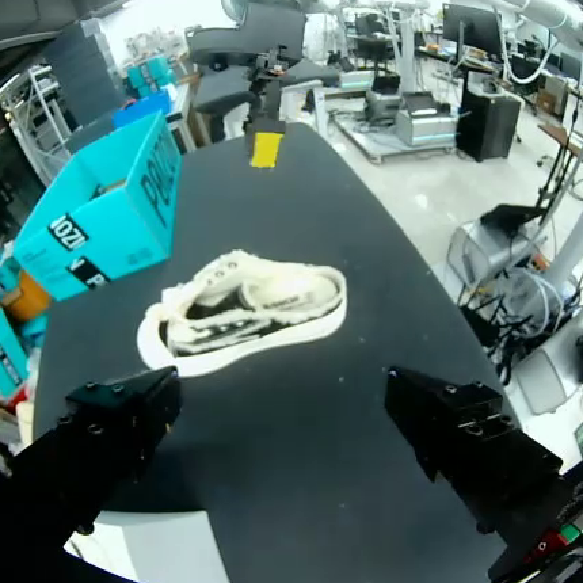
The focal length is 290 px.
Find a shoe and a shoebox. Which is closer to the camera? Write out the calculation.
Shoe: at (248, 304), depth ≈ 30.4 cm
Shoebox: at (101, 224), depth ≈ 36.9 cm
Compare the depths: 30.4 < 36.9
Answer: shoe
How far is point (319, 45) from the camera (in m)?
3.388
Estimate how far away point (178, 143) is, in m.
1.289
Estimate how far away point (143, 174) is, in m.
0.414
